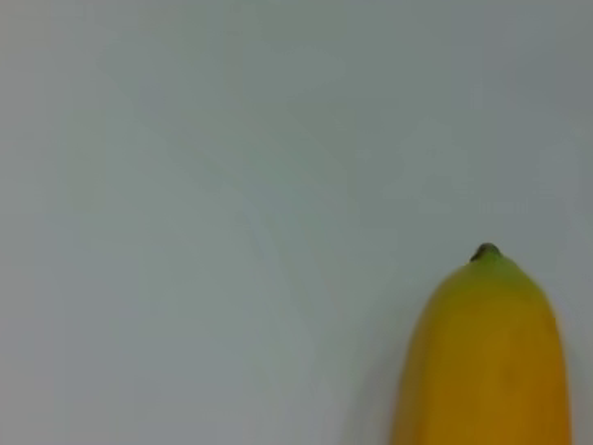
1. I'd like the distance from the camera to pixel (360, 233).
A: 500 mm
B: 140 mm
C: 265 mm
C
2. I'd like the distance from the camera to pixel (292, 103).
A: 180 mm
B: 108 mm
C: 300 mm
C
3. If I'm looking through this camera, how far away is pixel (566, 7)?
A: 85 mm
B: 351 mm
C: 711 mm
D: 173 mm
B
